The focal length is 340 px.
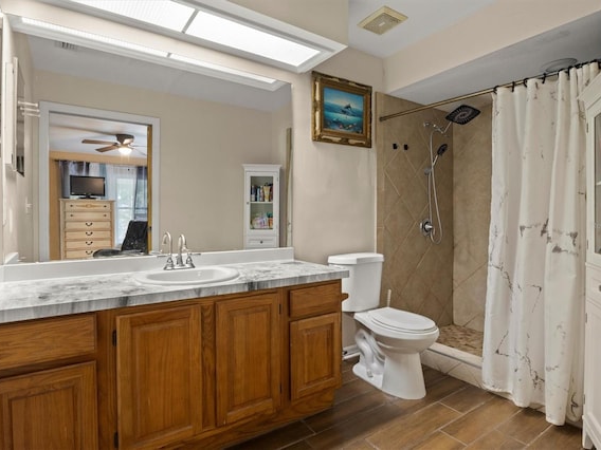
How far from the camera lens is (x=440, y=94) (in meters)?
3.06

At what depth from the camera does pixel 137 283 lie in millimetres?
1576

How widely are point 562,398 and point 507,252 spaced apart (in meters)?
0.88

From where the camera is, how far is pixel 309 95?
2.56 meters

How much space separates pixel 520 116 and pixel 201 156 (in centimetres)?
210

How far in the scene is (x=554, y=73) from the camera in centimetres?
219

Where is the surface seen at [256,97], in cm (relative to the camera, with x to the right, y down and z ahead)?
(-31, -88, 232)

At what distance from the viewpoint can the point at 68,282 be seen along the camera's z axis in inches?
62.9

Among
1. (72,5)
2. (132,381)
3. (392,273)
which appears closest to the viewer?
(132,381)

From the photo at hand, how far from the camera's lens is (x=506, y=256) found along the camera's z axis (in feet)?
7.59

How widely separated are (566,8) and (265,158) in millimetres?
1938

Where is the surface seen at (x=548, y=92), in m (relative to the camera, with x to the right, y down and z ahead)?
(1.53, -0.82, 2.14)

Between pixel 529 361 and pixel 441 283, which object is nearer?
pixel 529 361

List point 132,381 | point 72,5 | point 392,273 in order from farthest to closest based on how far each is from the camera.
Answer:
1. point 392,273
2. point 72,5
3. point 132,381

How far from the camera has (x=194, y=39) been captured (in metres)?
2.00

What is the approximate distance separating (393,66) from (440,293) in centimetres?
225

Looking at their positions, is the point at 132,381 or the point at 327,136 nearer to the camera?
the point at 132,381

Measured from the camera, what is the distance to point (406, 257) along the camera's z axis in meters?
3.17

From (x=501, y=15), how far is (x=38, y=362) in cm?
311

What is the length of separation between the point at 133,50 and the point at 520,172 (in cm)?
254

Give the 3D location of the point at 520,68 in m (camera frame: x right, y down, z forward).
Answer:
(1.61, -1.16, 2.54)

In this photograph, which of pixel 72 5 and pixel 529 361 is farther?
pixel 529 361

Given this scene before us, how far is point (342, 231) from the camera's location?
9.10ft
